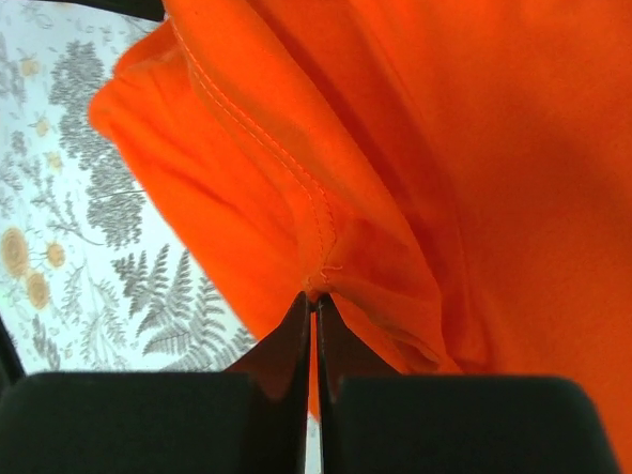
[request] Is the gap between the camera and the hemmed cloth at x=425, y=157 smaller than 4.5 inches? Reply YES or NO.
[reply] NO.
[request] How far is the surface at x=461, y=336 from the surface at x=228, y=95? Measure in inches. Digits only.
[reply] 5.0
